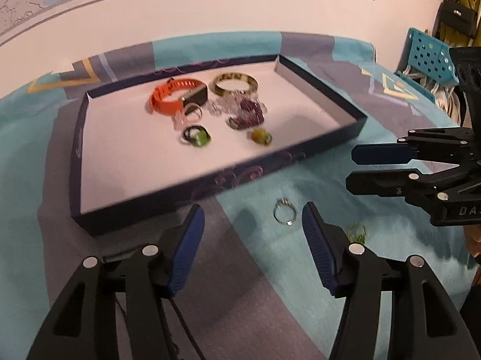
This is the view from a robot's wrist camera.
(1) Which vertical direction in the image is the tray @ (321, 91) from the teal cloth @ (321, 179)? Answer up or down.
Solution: up
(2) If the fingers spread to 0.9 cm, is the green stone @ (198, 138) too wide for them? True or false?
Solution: True.
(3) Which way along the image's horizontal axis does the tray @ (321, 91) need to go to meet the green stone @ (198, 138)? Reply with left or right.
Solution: left
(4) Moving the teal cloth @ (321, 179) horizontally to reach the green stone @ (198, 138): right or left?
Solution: left
